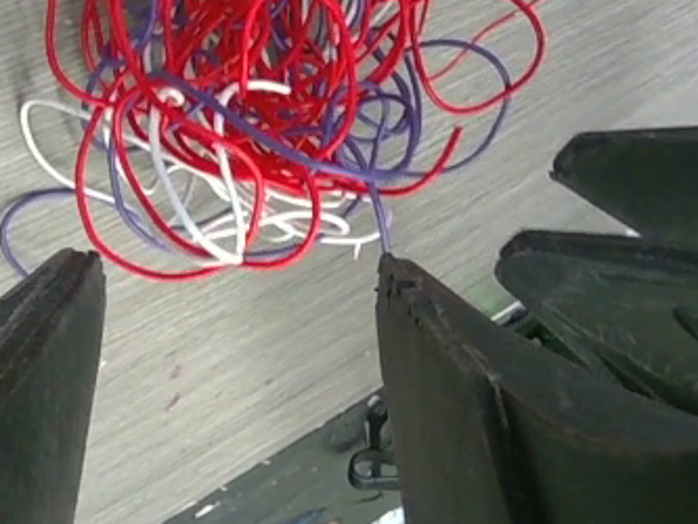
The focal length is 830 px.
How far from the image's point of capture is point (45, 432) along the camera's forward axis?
0.104m

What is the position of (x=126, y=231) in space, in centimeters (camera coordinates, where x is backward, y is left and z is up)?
(-25.9, 7.1, 1.0)

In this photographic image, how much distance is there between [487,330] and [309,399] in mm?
275

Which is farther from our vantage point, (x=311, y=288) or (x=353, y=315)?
(x=353, y=315)

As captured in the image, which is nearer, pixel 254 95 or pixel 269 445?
pixel 254 95

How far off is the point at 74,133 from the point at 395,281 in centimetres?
13.5

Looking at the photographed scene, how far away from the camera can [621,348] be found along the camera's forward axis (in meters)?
0.174

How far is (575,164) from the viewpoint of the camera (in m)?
0.213

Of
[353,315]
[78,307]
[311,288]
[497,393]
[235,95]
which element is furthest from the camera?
[353,315]

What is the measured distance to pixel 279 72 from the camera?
21.3 centimetres

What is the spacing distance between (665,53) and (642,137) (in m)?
0.226

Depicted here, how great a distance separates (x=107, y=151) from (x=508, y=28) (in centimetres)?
16.9

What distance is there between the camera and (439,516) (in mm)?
107

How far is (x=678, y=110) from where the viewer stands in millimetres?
441

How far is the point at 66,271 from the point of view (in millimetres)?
126

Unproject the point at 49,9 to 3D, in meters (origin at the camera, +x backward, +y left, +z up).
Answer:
(-0.197, 0.076, 0.064)

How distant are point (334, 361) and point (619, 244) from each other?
8.62 inches

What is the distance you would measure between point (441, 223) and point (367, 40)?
132 millimetres

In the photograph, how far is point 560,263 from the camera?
170 millimetres

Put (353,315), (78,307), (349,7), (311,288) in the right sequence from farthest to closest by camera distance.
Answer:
1. (353,315)
2. (311,288)
3. (349,7)
4. (78,307)

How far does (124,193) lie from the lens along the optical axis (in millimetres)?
250

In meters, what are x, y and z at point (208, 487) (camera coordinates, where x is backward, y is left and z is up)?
(-0.366, 0.062, -0.098)

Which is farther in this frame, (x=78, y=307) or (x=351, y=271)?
(x=351, y=271)
